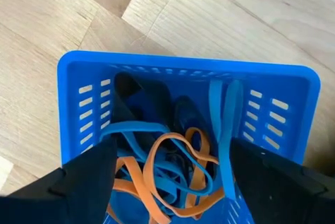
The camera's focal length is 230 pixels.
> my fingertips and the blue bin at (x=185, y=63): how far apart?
About 39 mm.
